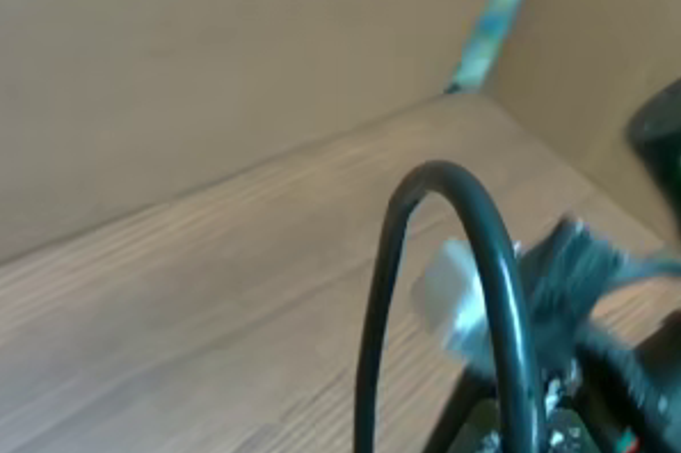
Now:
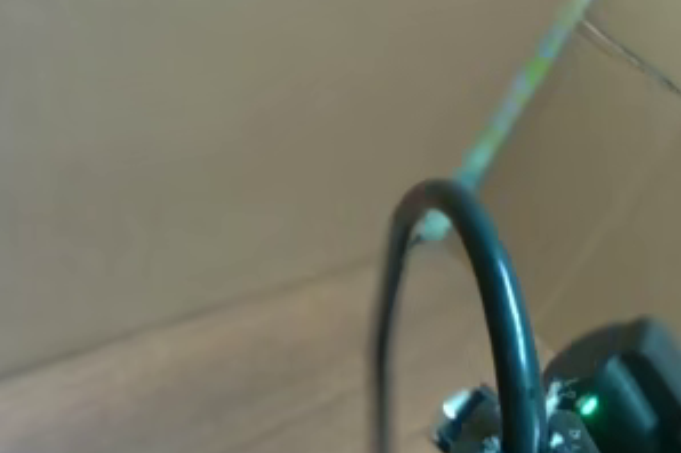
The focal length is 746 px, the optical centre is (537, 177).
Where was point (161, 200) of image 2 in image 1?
[125, 58]
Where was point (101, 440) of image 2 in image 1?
[111, 322]
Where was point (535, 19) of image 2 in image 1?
out of view
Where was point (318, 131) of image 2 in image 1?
out of view
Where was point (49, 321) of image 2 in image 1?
[33, 202]
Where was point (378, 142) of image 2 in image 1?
out of view
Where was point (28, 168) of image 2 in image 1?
out of view
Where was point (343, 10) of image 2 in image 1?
out of view
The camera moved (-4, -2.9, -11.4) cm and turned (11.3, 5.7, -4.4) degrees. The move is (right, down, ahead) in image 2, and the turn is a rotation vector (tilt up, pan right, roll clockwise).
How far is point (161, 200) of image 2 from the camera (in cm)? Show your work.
Match in image 1: (125, 58)
Lens distortion: small
Without the rotation = (125, 58) rotated by (-11.3, -5.7, 4.4) degrees = (36, 168)
Shift in x = 36 - 161 = -125 px
Pixels from centre = 36 - 537 = -501 px
Depth = (focal length * move right - pixels from centre * move ahead) / shift = (746 * (-4) - (-501) * (-11.4)) / (-125) = (-2984 - 5711.4) / (-125) = -8695.4 / (-125) = 69.6 cm
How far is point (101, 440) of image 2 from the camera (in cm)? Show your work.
Match in image 1: (111, 322)
Lens distortion: small
Without the rotation = (111, 322) rotated by (-11.3, -5.7, 4.4) degrees = (-41, 457)
Shift in x = -41 - 101 = -142 px
Pixels from centre = -41 - 537 = -578 px
Depth = (focal length * move right - pixels from centre * move ahead) / shift = (746 * (-4) - (-578) * (-11.4)) / (-142) = (-2984 - 6589.2) / (-142) = -9573.2 / (-142) = 67.4 cm
